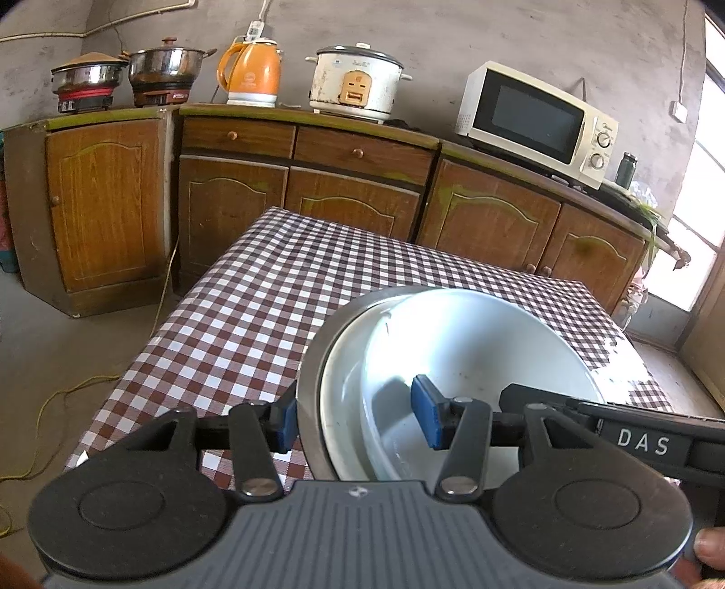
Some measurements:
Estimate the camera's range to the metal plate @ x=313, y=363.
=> 11.6 centimeters
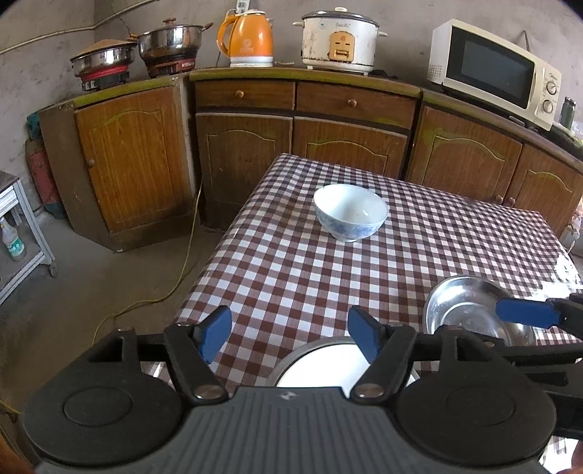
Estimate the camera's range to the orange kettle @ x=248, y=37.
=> 73.8 centimeters
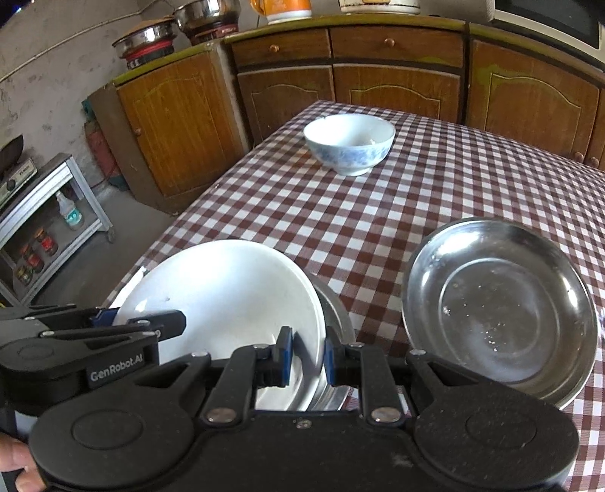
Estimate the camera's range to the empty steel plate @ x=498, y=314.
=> 21.5 centimeters
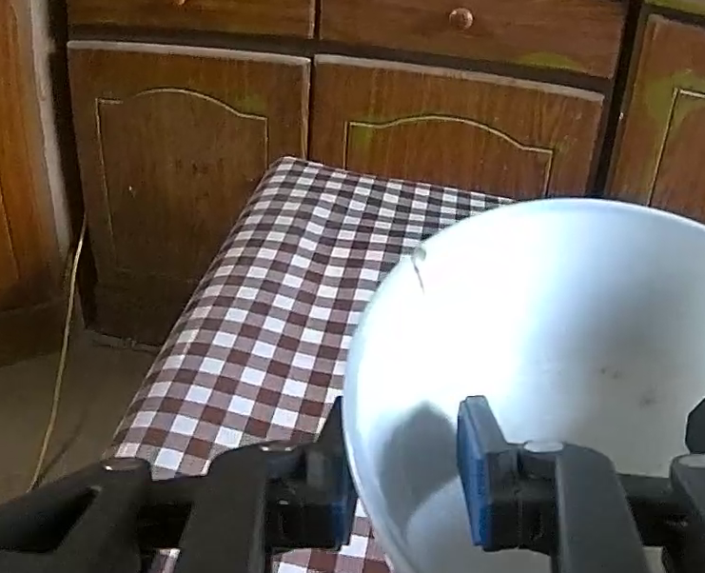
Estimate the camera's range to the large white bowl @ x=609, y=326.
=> 17.5 centimeters
